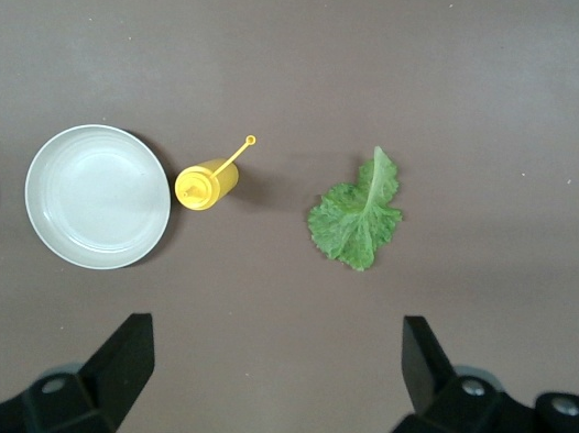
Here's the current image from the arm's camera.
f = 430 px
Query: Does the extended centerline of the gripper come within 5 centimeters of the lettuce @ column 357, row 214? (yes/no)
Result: no
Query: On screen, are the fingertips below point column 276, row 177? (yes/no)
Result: yes
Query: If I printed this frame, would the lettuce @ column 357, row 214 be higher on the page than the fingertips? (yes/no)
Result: yes
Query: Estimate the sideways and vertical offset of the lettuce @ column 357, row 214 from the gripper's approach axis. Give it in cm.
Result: right: 7.8 centimeters; down: 4.6 centimeters
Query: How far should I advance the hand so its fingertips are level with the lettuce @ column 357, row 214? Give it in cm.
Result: 40.5 centimeters
